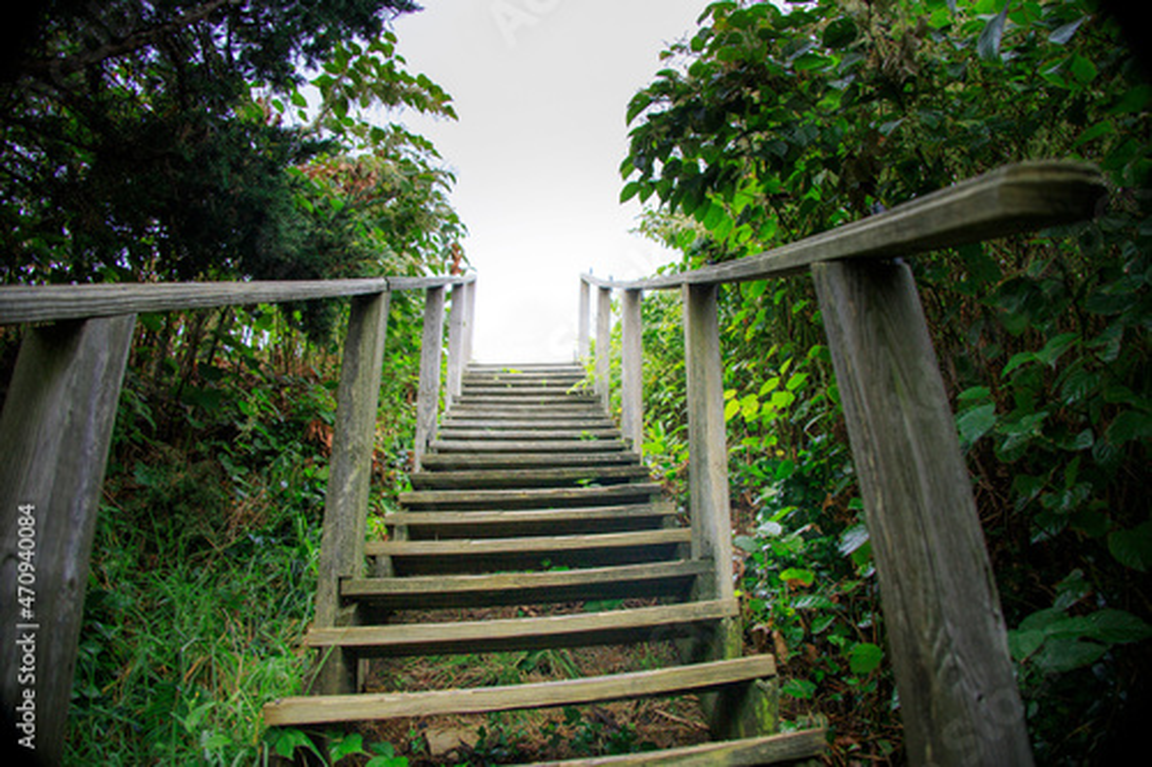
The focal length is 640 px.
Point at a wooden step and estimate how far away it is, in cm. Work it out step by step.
Location: (517, 696)
Opposite edges: (268, 719), (775, 673)
Size in pixels = sqrt((775 - 268)^2 + (719 - 673)^2) = 509 px
Real size: about 101.9 cm
Distance = focal length * real size / size in pixels = 640 * 101.9 / 509 = 128.1 cm
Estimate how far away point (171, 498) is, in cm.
185.4
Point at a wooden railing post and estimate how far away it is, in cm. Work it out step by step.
Location: (349, 482)
Opposite edges: (326, 694), (367, 298)
Size in pixels = sqrt((367 - 326)^2 + (694 - 298)^2) = 398 px
Real size: about 101.6 cm
Distance = focal length * real size / size in pixels = 640 * 101.6 / 398 = 163.4 cm
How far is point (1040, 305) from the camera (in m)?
1.06
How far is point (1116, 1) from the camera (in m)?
0.96
